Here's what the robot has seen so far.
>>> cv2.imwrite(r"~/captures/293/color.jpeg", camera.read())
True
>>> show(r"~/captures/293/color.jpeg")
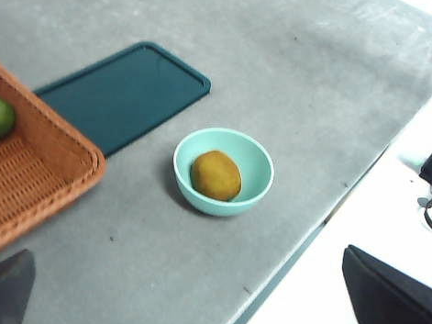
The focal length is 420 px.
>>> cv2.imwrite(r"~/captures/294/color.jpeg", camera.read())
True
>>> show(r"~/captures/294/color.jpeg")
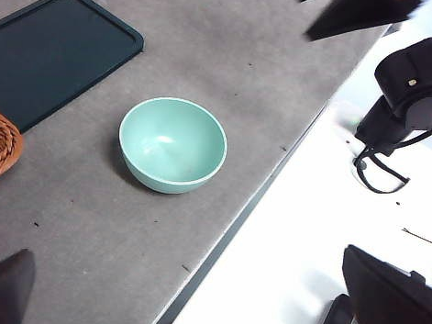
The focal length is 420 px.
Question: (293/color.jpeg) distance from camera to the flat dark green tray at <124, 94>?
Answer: The depth is 0.633 m.

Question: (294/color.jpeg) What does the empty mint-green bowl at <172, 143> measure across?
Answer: I'd estimate 0.123 m.

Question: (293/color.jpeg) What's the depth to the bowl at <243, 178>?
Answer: It's about 0.545 m away.

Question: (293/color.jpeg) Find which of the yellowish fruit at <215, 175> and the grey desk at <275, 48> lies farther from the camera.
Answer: The farther one is the grey desk.

